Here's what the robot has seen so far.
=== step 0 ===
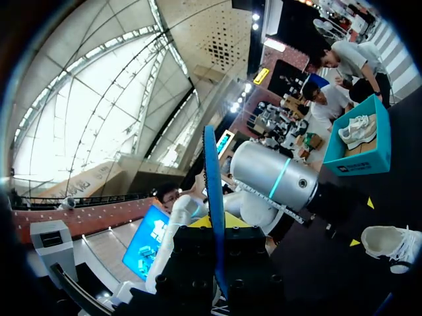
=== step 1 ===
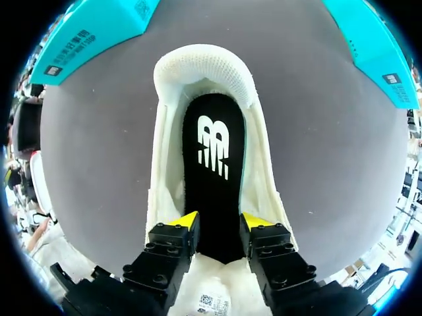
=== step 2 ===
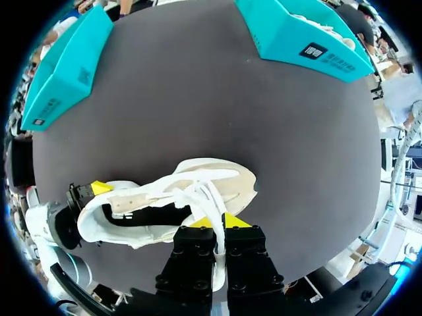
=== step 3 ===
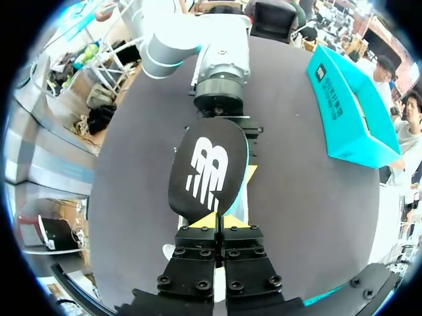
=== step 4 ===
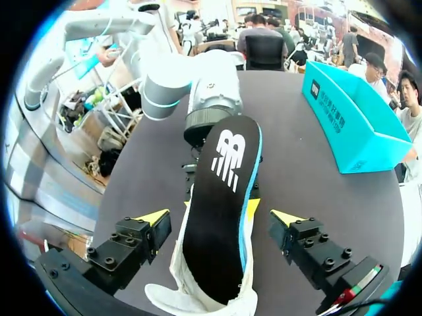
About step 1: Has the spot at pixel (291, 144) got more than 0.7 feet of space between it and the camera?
Nope
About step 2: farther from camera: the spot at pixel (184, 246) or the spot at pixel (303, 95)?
The spot at pixel (303, 95) is the farther one.
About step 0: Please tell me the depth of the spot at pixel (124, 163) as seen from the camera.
Somewhere near 13.9 feet.
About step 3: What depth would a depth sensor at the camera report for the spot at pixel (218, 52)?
Approximately 0.6 feet.
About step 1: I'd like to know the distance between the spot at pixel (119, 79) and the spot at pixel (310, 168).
Just about 1.1 feet.
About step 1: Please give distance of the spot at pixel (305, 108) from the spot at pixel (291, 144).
Somewhere around 0.2 feet.
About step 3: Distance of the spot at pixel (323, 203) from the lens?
Its depth is about 0.8 feet.
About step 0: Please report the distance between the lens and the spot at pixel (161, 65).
Roughly 12.9 feet.
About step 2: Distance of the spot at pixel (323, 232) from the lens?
It's roughly 0.9 feet from the lens.
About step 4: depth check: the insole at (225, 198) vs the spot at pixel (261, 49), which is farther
Farther: the spot at pixel (261, 49)
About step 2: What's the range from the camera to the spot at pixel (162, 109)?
Looks like 0.7 feet.
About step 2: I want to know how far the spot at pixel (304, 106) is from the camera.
0.8 feet or so.
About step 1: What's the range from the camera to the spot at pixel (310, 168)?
Maybe 0.6 feet.
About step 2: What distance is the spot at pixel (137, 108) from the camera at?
0.7 feet or so.
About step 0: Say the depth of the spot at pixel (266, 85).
Roughly 18.3 feet from the viewpoint.
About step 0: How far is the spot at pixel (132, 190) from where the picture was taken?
15.7 feet, roughly.
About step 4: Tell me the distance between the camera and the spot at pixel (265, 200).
Approximately 0.8 feet.
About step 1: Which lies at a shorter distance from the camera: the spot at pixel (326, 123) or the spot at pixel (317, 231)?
The spot at pixel (326, 123) is nearer.
